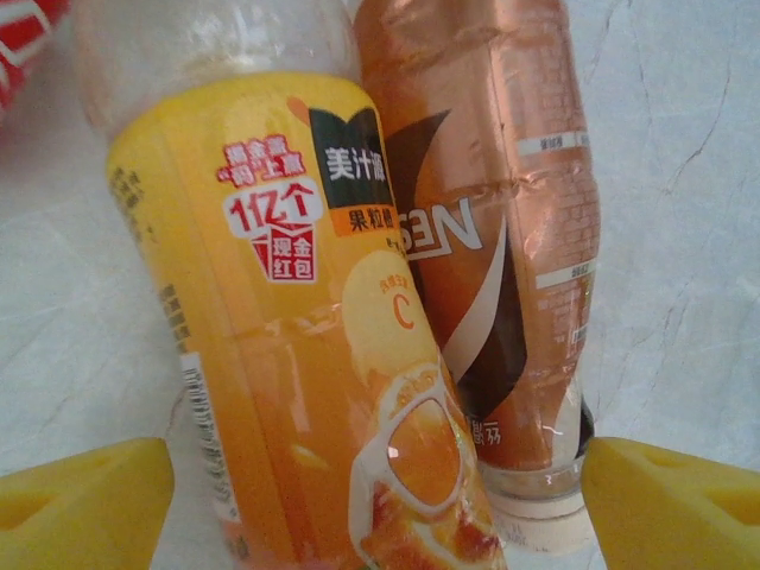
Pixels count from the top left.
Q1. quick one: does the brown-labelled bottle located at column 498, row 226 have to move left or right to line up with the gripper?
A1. Left

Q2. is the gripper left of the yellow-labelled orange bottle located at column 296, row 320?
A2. No

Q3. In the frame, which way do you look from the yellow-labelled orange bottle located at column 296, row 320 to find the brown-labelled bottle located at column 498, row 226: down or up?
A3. Up

